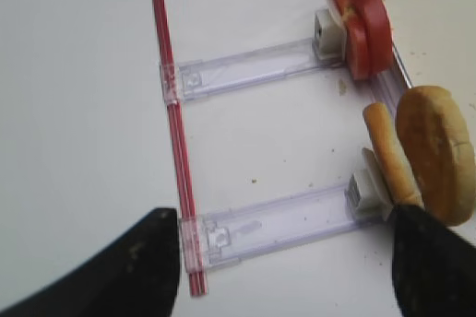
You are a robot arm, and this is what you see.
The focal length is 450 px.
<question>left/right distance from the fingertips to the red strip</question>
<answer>left: 5.9 cm</answer>
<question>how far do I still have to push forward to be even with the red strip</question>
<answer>15.0 cm</answer>
